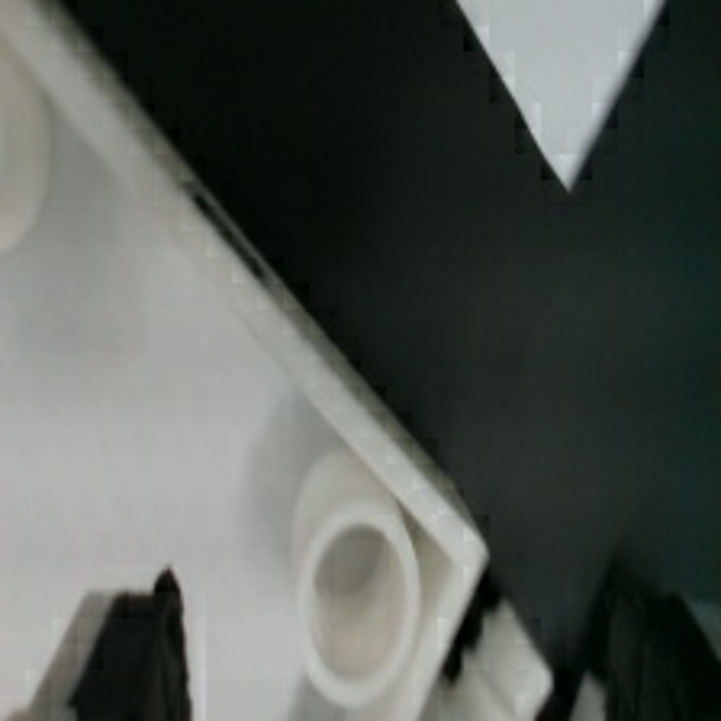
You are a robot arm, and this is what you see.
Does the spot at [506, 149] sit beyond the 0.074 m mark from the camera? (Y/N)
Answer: Y
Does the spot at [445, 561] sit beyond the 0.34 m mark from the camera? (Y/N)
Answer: N
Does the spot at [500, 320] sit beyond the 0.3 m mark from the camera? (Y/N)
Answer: N
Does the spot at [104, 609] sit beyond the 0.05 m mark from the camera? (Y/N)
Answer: Y
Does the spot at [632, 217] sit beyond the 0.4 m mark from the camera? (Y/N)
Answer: N
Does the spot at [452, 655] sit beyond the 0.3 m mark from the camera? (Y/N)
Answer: N
